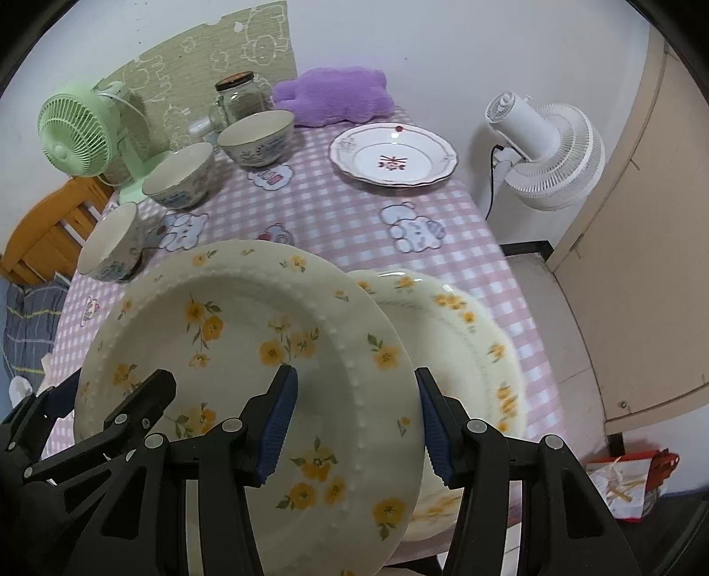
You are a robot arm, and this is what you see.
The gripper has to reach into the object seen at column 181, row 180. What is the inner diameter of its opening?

11 cm

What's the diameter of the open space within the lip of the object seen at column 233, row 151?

11 cm

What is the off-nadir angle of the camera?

31 deg

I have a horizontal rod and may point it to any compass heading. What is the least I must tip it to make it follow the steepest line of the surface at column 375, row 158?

4 deg

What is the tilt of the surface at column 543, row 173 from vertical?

27 deg

